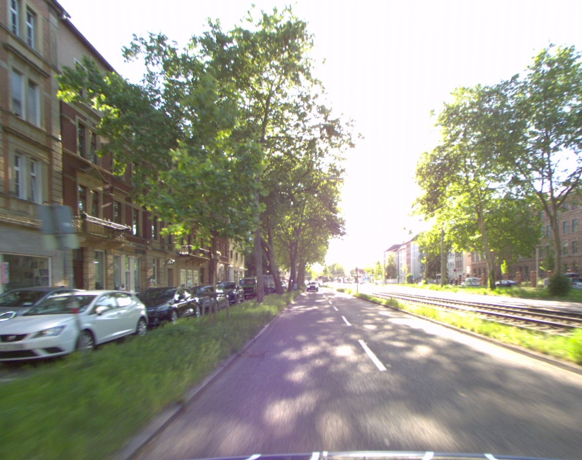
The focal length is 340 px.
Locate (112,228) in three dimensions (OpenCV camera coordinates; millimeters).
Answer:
(-10582, 80, 21325)

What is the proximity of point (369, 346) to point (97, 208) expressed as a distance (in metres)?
19.8

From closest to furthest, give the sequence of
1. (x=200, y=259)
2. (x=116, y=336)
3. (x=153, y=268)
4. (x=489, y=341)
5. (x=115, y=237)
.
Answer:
(x=489, y=341) → (x=116, y=336) → (x=115, y=237) → (x=153, y=268) → (x=200, y=259)

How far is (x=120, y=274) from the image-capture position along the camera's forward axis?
2413 centimetres

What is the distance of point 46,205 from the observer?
17.6 metres

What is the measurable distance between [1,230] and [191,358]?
13899 mm

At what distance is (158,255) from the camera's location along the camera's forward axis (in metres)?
29.1

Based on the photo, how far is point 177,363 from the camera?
17.8ft

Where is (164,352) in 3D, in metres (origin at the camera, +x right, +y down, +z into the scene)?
(-2.51, 2.46, 6.63)

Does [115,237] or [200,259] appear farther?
[200,259]

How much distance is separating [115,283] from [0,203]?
10041 millimetres

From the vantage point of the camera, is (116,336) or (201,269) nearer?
(116,336)

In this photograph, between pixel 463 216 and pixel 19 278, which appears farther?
pixel 463 216

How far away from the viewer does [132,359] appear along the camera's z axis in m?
5.89

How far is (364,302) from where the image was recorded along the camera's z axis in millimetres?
25045

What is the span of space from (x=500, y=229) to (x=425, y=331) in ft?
107

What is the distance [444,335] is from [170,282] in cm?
2802

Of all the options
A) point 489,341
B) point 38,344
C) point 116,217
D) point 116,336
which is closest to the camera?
point 38,344

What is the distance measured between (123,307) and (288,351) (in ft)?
15.0

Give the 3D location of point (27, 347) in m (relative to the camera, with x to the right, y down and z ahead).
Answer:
(-4.82, 2.19, 6.32)

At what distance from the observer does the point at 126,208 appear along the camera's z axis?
2613cm

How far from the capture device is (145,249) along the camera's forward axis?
88.6 feet

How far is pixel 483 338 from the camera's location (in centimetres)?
773
